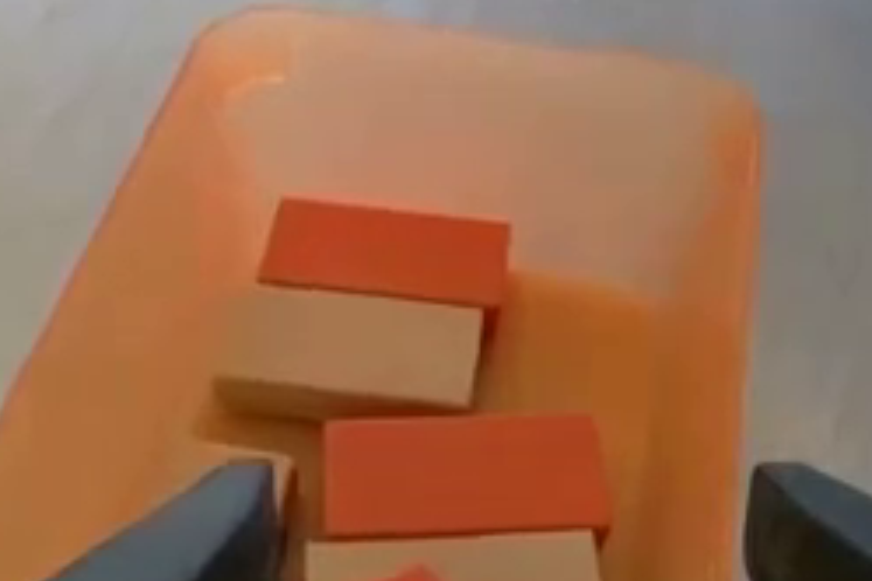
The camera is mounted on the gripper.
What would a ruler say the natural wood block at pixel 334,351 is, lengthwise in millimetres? 58 millimeters
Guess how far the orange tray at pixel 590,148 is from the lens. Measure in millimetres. 266 millimeters
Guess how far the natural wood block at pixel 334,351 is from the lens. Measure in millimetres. 261 millimeters
